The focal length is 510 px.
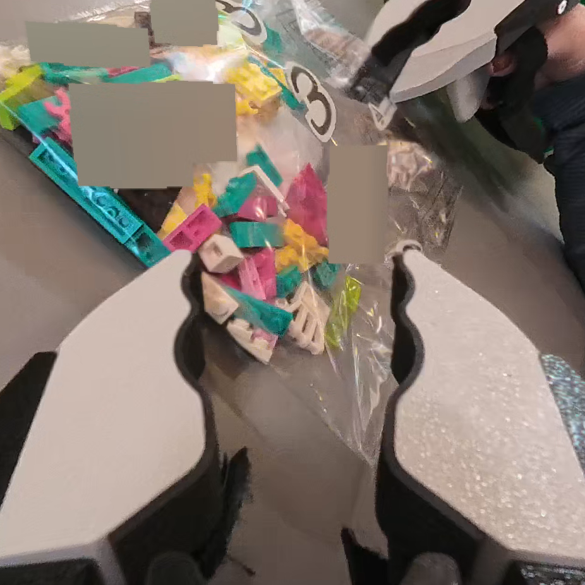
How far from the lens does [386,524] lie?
78 millimetres

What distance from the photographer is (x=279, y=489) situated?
0.152 m

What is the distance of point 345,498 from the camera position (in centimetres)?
16.8

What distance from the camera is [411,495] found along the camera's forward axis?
6.9 centimetres

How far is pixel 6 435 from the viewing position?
0.249 feet

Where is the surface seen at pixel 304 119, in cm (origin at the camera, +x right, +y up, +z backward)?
(0.5, 7.1, -20.6)

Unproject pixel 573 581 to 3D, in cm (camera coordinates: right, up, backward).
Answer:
(3.3, -3.3, -5.9)

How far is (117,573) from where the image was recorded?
6.5cm

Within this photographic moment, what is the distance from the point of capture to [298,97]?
0.209 m

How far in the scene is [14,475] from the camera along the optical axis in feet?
0.230

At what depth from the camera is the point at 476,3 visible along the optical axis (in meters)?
0.259
